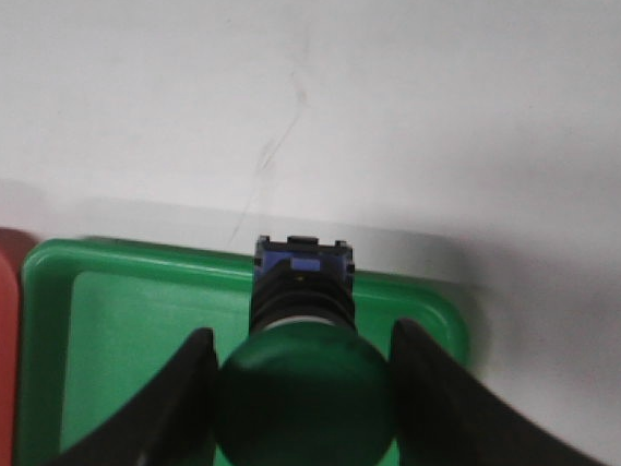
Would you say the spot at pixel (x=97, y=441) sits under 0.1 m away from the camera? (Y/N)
Y

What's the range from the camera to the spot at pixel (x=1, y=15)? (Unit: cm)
It's about 33.0 cm away.

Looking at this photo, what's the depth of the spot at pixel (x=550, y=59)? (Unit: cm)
I'd estimate 28.1 cm.

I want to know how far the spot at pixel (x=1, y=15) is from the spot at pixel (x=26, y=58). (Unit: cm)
About 3.2 cm apart.

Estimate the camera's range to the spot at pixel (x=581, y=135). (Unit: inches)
Roughly 11.1 in from the viewpoint.

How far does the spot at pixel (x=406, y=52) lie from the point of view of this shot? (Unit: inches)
Depth: 11.5 in.

